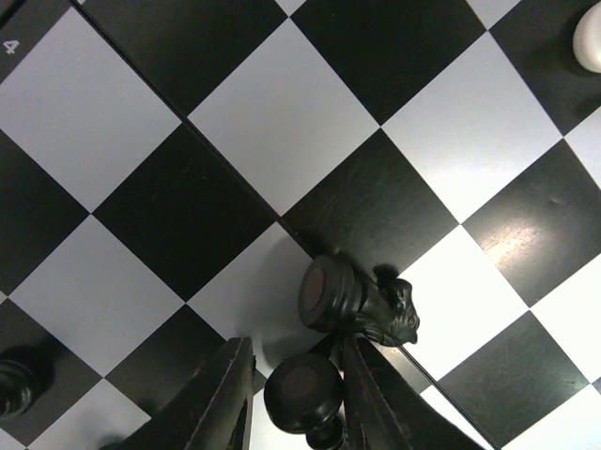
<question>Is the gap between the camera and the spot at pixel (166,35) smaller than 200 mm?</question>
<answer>yes</answer>
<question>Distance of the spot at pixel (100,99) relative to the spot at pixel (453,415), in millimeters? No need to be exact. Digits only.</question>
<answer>123</answer>
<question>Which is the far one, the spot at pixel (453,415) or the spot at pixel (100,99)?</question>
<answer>spot at pixel (453,415)</answer>
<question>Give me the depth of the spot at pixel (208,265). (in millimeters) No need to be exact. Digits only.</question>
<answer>91</answer>
